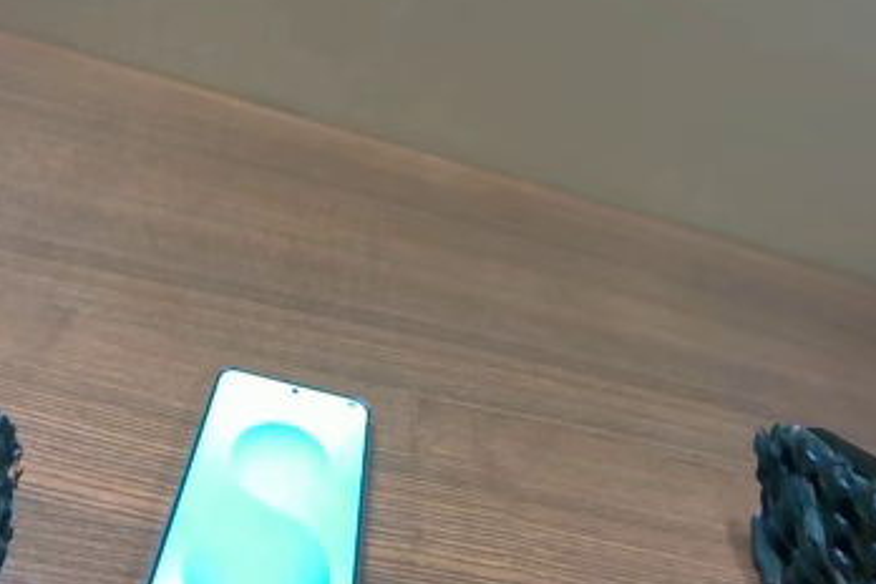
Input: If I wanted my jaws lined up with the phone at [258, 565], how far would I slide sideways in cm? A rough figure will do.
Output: To line the gripper up with the phone at [258, 565], it needs to move 5 cm to the left.
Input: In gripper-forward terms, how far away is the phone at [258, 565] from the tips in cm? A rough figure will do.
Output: Looking down the gripper's axis, the fingertips are behind the phone at [258, 565] by 12 cm.
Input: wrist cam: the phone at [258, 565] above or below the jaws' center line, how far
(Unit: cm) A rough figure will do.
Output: The gripper's vertical error to the phone at [258, 565], expressed in its own frame, is 17 cm down.
